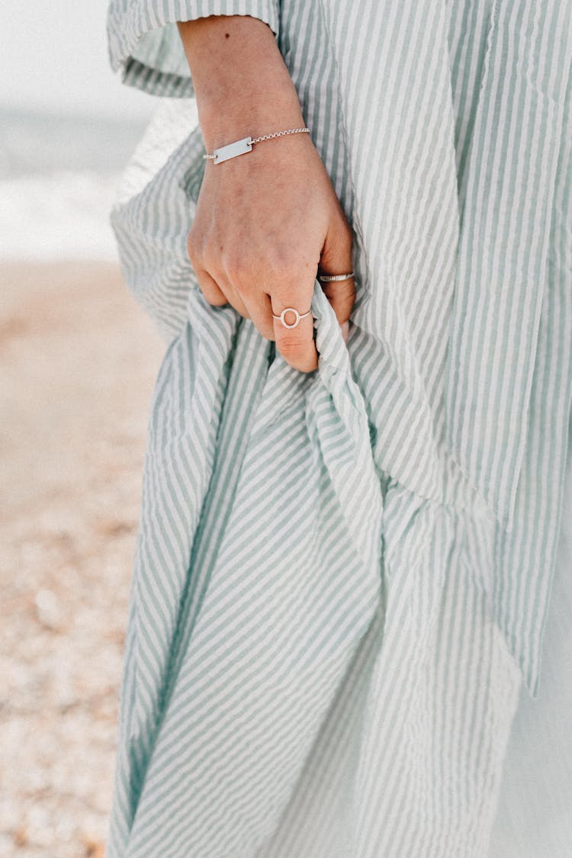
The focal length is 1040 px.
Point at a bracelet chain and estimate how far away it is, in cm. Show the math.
Pixel: (271, 136)
Edges: (202, 156), (308, 128)
Size in pixels = sqrt((308 - 202)^2 + (156 - 128)^2) = 110 px
Physical size: about 6.0 cm
Distance = focal length * physical size / size in pixels = 1040 * 6.0 / 110 = 56.7 cm
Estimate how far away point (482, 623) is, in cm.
64.3
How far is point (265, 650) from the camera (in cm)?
59.8
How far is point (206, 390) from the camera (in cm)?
62.1
